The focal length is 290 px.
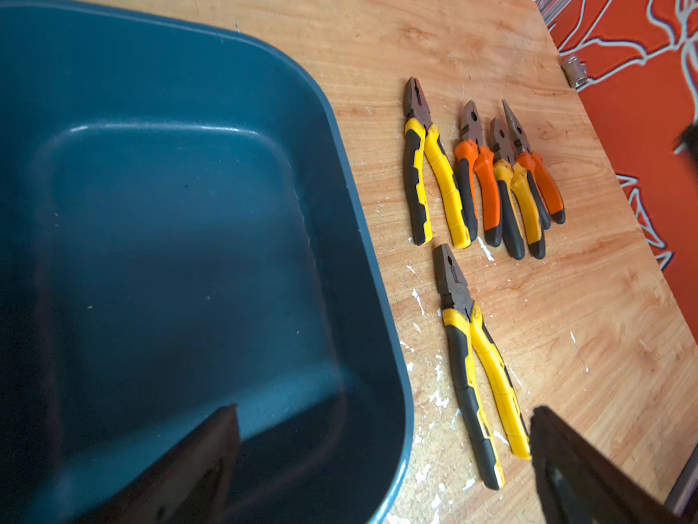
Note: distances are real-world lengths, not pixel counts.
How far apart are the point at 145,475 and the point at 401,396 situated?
0.363 feet

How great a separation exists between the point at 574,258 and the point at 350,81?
1.101 ft

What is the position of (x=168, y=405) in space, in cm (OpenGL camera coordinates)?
(-9.4, -7.0, -16.7)

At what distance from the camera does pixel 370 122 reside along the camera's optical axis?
279 millimetres

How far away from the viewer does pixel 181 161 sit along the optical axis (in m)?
0.203

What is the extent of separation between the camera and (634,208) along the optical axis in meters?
0.494

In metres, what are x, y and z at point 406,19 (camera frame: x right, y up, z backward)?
(0.073, 0.280, -0.349)

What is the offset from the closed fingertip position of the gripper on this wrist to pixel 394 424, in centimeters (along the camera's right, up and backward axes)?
(1.5, -3.1, -5.7)

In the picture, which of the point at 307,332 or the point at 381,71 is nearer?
the point at 307,332

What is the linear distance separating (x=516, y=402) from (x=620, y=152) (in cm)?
54.7

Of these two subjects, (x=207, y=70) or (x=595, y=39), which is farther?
(x=595, y=39)

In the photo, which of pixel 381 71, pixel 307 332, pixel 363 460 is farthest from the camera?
pixel 381 71

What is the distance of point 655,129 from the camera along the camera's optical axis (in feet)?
1.484

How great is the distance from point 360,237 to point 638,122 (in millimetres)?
635

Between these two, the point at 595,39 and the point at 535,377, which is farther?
the point at 595,39

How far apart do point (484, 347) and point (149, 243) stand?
0.250m

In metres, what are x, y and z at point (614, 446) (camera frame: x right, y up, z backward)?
(0.279, -0.182, -0.283)

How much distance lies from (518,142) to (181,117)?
0.362 metres

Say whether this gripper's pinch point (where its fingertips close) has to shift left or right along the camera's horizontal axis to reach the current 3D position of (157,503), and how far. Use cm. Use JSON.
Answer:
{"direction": "left", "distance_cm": 4.9}

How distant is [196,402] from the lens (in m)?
0.171

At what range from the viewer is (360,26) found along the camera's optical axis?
0.312 metres

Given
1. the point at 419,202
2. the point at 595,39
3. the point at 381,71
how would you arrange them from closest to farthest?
1. the point at 419,202
2. the point at 381,71
3. the point at 595,39

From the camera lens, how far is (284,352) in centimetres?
19.4

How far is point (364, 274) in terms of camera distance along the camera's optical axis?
0.170 metres

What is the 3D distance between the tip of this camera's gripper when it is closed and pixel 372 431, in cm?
8.8

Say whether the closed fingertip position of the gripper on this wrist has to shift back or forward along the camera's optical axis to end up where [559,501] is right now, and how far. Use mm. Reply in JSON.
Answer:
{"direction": "back", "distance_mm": 18}

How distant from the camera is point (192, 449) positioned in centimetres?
7.6
